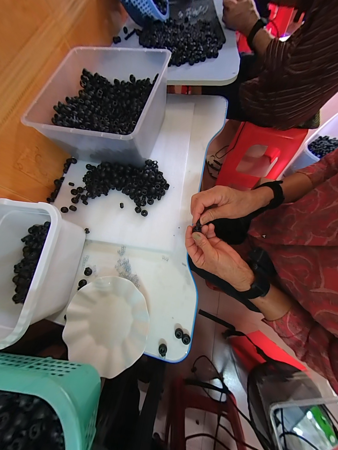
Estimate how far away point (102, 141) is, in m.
0.346
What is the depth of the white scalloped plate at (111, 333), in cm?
32.0
